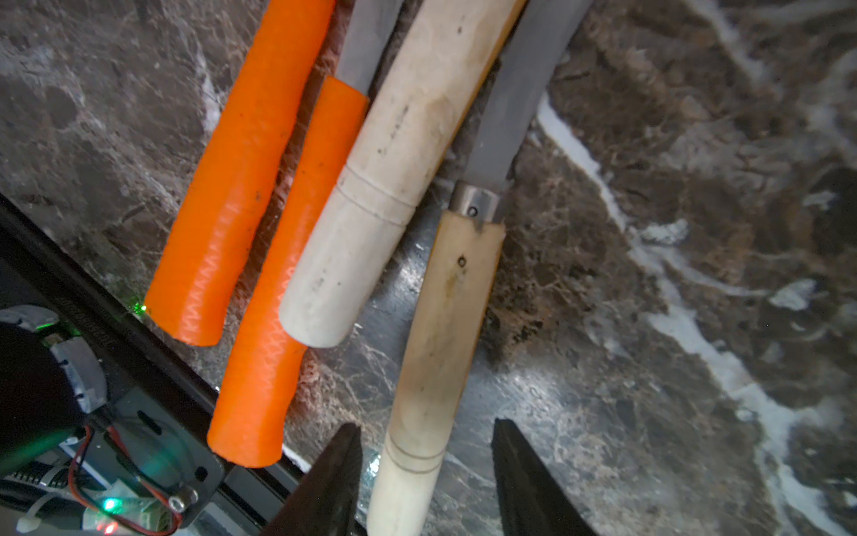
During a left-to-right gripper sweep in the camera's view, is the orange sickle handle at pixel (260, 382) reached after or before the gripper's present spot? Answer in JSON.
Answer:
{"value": "before"}
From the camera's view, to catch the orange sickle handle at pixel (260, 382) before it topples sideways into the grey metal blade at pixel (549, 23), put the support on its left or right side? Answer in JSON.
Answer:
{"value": "right"}
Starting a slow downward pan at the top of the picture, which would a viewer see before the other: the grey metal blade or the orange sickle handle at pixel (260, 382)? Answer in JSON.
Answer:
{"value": "the grey metal blade"}
